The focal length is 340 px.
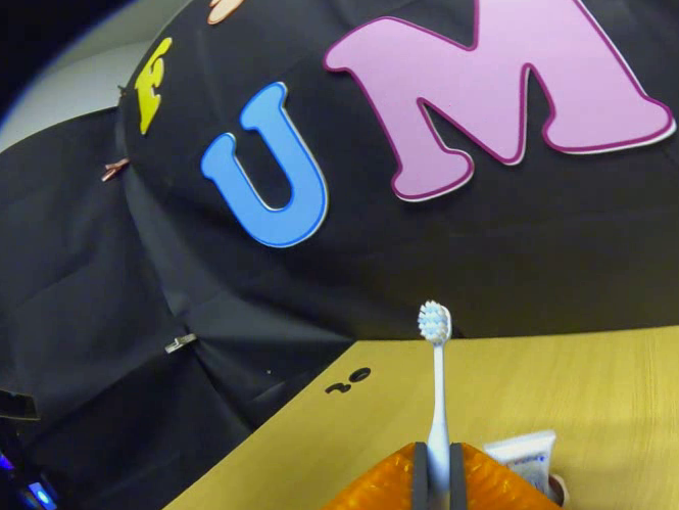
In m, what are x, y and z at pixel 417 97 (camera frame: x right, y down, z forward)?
(0.079, -0.226, 0.359)

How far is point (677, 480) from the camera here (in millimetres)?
92

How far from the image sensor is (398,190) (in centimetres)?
44.9

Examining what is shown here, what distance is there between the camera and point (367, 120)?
419 mm

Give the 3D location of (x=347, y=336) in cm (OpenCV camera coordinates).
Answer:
(1.5, 22.3, 77.6)

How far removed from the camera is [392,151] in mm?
420

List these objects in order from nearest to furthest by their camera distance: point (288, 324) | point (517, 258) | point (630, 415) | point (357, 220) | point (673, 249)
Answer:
point (630, 415) < point (673, 249) < point (517, 258) < point (357, 220) < point (288, 324)

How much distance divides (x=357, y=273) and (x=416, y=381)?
24.7cm

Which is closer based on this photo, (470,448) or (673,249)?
(470,448)

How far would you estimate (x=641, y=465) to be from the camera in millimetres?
139

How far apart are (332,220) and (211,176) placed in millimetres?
324

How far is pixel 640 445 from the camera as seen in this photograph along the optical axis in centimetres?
16.2

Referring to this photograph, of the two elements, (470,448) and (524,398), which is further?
(524,398)

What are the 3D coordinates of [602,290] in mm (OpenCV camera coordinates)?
(341, 42, 326)

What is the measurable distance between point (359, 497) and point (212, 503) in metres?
0.617

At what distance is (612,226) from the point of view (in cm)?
27.9

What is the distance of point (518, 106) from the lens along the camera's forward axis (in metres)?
0.289

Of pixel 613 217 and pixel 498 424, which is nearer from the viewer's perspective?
pixel 613 217

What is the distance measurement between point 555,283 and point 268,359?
0.749 metres

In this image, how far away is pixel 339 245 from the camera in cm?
58.2

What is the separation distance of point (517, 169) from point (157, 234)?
102.2 centimetres

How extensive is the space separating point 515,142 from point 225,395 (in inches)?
41.78

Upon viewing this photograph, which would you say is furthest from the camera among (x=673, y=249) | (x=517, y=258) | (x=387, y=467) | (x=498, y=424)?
(x=517, y=258)
